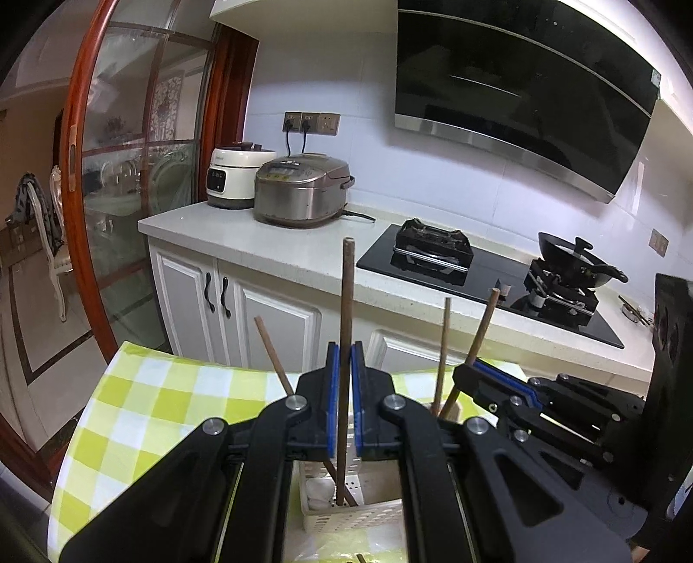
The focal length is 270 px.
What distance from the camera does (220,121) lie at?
100.1 centimetres

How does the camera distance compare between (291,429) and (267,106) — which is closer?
(291,429)

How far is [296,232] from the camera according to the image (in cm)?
74.6

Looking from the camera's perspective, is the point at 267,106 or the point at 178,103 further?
the point at 267,106

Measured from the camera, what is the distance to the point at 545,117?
530 millimetres

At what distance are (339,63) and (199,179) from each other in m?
0.824

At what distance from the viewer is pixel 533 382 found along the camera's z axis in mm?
122

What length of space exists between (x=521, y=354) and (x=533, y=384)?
1.476ft

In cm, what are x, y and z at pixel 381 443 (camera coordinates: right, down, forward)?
(1.0, 4.6, 6.8)

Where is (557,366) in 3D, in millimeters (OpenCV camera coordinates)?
(485, 186, 448)

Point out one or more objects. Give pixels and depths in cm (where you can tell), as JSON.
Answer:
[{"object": "dark chopstick", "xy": [347, 303]}, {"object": "green checked cloth", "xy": [143, 403], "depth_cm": 28.1}, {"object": "white counter", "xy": [269, 243], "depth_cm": 64.8}, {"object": "white basket", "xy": [347, 516]}]

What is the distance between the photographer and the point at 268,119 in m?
1.017

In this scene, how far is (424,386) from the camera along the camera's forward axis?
1.383 feet

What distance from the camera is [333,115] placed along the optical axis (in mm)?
932

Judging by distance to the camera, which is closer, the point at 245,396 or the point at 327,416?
the point at 327,416

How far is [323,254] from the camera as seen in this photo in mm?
627

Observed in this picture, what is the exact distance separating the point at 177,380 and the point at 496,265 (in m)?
0.877

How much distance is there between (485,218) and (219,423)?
1.062 metres
